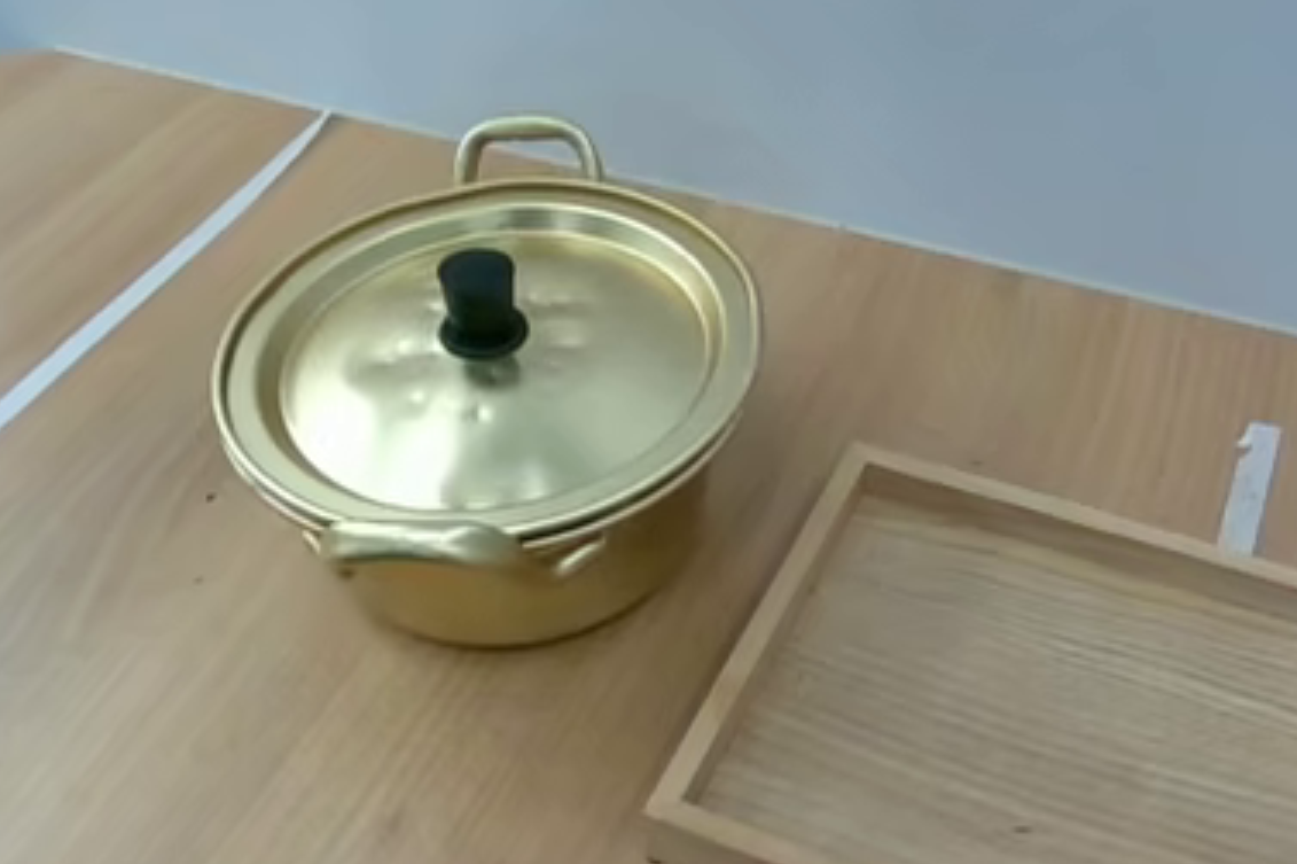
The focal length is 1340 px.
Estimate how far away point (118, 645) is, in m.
0.434
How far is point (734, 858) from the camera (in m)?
0.357
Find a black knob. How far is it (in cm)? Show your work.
Position in the image: (483, 325)
Opposite edges: (480, 248), (486, 355)
Apparent size = sqrt((486 - 480)^2 + (355 - 248)^2) = 107 px
True size: about 3.1 cm
Distance = focal length * true size / apparent size = 1340 * 3.1 / 107 = 38.8 cm
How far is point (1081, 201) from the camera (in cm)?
52.1
